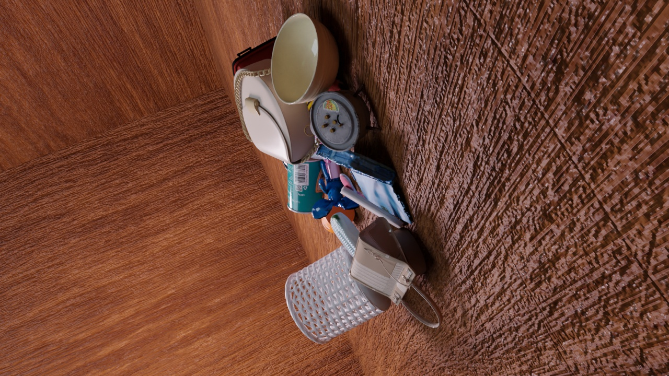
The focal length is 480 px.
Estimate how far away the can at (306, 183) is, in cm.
123.5
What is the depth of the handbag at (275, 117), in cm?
100.4
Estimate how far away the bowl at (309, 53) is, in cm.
83.1
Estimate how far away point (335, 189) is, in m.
1.09
